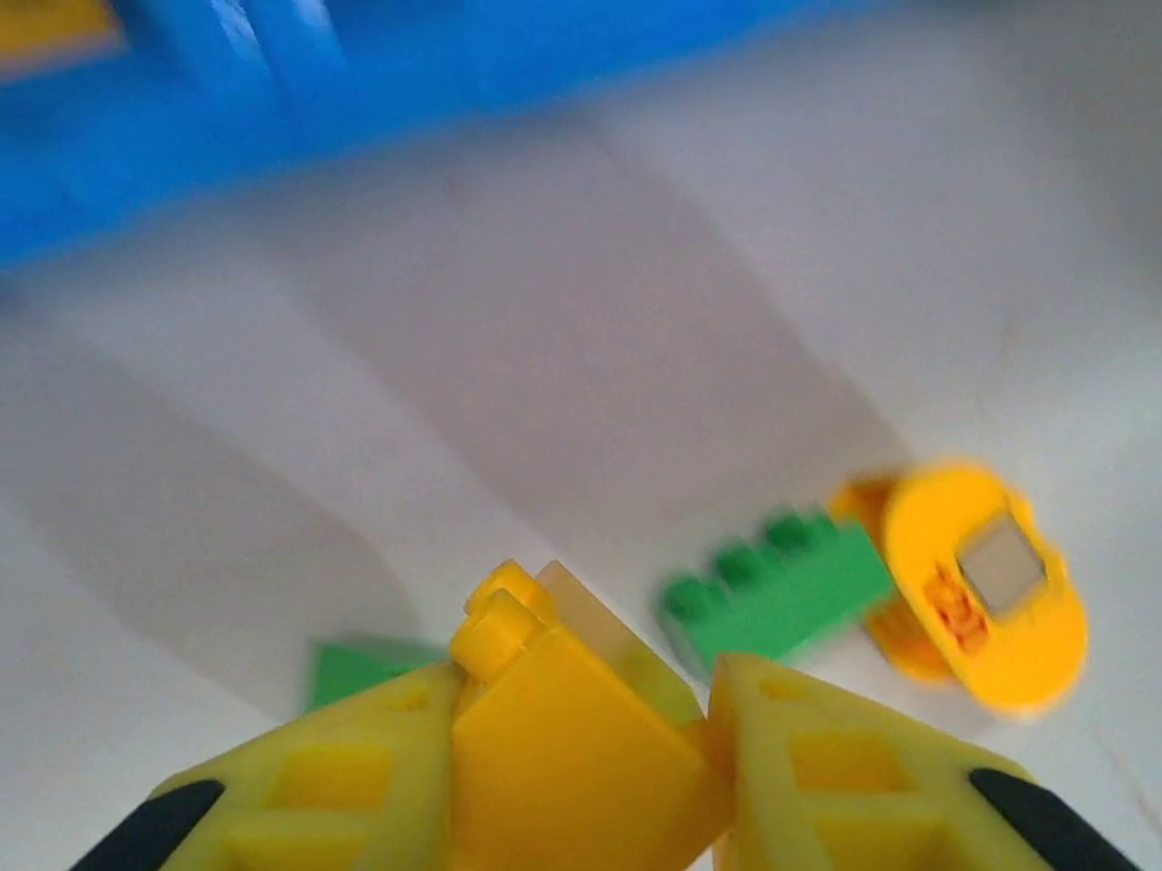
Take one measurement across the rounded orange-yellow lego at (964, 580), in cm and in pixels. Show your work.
True size ≈ 5.9 cm
Edges: (931, 467), (1004, 712)
Size in the image = √((1004 − 931)² + (712 − 467)²) = 256 px
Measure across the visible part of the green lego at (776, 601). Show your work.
True size ≈ 2.8 cm
Edges: (741, 542), (804, 648)
Size in the image = √((804 − 741)² + (648 − 542)²) = 123 px
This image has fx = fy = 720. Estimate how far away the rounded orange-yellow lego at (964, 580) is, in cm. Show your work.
Depth = focal length × true size / size in the image = 720 × 5.9 / 256 = 16.6 cm
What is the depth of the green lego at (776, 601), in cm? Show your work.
Depth = focal length × true size / size in the image = 720 × 2.8 / 123 = 16.4 cm
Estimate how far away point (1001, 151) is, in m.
0.217
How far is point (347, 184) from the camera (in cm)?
18.5
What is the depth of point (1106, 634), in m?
0.206
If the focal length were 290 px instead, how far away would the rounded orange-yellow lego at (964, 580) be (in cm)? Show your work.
Depth = focal length × true size / size in the image = 290 × 5.9 / 256 = 6.7 cm
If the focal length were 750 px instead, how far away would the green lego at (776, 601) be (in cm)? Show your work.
Depth = focal length × true size / size in the image = 750 × 2.8 / 123 = 17.1 cm
